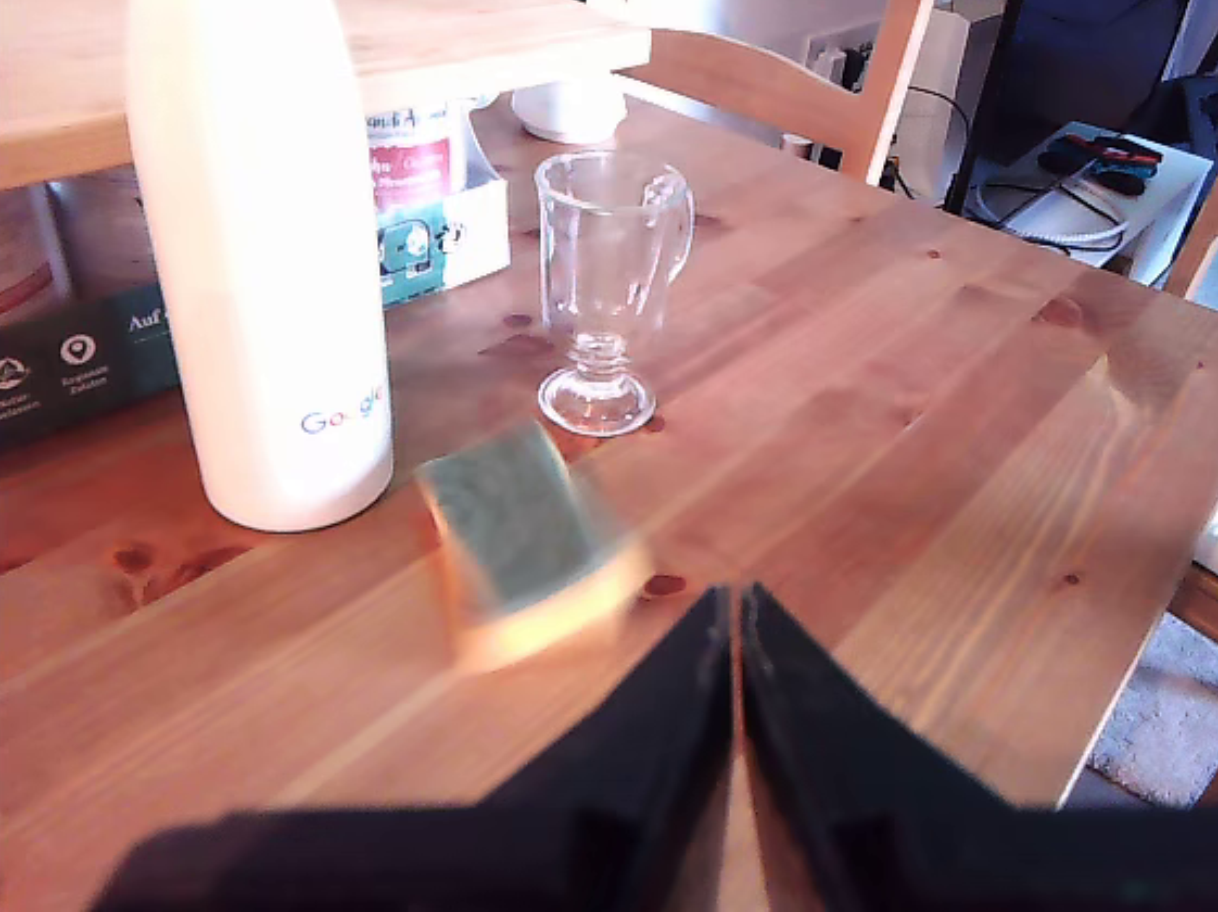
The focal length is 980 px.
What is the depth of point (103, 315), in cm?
40.3
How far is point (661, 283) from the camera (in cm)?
44.4
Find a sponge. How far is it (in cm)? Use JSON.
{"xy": [519, 522], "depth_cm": 36.4}
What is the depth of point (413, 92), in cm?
41.8
